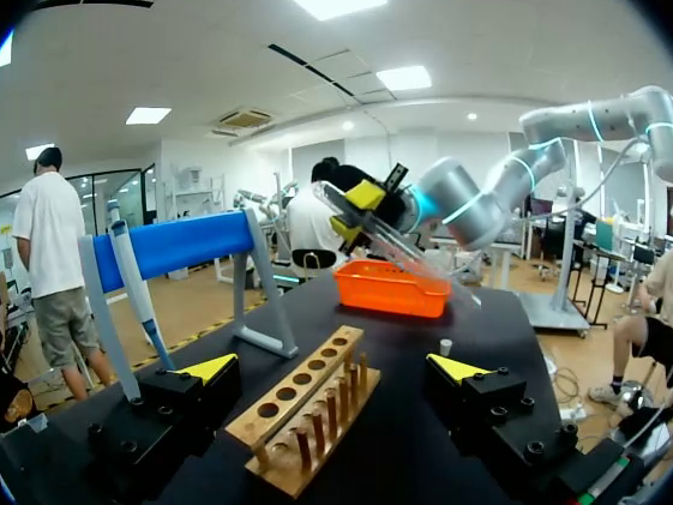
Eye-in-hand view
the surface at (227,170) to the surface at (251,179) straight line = 2.2 ft
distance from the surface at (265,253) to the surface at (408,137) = 17.4 ft
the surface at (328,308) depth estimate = 2.1 ft
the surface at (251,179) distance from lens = 18.0 ft
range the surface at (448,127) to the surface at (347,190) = 17.1 ft
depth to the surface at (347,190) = 1.1 ft
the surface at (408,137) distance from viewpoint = 15.9 ft
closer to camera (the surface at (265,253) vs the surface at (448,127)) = the surface at (265,253)
